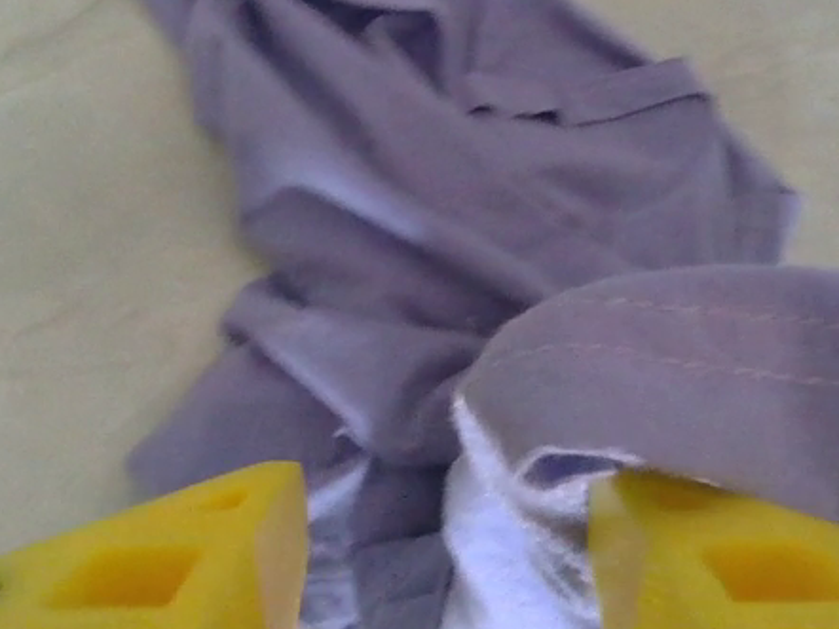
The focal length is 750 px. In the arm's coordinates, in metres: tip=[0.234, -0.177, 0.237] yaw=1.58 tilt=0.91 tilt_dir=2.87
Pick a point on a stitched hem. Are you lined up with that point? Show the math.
Stitched hem: at (756, 352)
Spot straight below the gripper: (250, 529)
Error right in the picture ≈ 0.027 m
Error up in the picture ≈ 0.015 m
Picture right, in the arm's axes = (cos(yaw), sin(yaw)) = (cos(1.58), sin(1.58)) = (-0.009, 1.000)
Picture up, in the arm's axes = (-sin(yaw), cos(yaw)) = (-1.000, -0.009)
Move = error right * picture right + error up * picture up = 0.027 * (-0.009, 1.000) + 0.015 * (-1.000, -0.009) = (-0.015, 0.027) m
Target = tip + move = (0.234, -0.177) + (-0.015, 0.027) = (0.219, -0.150) m
Distance to move = sqrt((-0.015)^2 + 0.027^2) = 0.031 m
Lined up (within 0.02 m)? 0.031 >= 0.02, so no
